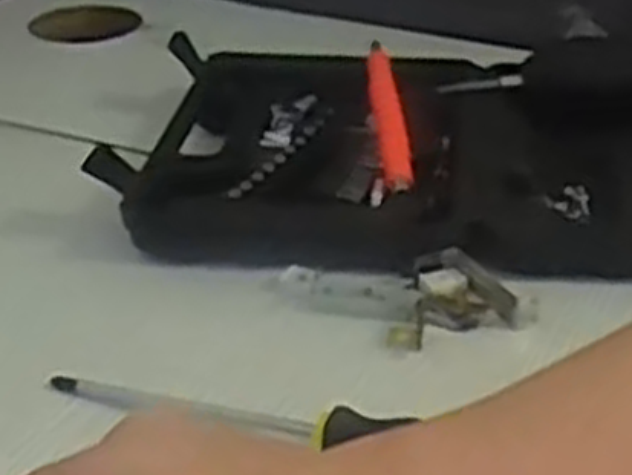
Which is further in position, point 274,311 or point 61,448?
point 274,311

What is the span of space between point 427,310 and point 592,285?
0.08m

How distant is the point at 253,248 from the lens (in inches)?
21.75

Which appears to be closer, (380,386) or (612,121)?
(380,386)

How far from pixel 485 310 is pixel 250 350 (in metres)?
0.11

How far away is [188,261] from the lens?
0.56 metres

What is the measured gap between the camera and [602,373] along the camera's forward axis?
280mm

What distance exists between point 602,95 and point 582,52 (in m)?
0.03

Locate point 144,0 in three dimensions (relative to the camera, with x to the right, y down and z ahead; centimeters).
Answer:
(-13.2, -18.4, 91.2)

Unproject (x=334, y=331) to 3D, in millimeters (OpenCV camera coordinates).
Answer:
(8, 42, 500)

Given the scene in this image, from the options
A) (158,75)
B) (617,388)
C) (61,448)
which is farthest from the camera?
(158,75)

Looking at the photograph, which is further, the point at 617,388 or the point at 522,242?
the point at 522,242

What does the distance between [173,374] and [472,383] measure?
128 mm

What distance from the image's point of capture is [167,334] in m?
0.51

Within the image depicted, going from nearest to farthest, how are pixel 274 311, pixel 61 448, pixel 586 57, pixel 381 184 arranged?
1. pixel 61 448
2. pixel 274 311
3. pixel 381 184
4. pixel 586 57

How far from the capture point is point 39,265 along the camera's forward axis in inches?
22.30

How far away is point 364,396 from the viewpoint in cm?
47.3

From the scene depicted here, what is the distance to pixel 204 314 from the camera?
0.52 m

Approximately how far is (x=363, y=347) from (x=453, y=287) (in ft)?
0.18

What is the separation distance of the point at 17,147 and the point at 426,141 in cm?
23.8

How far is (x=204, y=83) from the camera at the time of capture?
2.195ft

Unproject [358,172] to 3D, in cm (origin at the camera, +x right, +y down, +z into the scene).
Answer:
(2.3, -3.4, 59.9)

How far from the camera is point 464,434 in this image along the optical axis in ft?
0.85
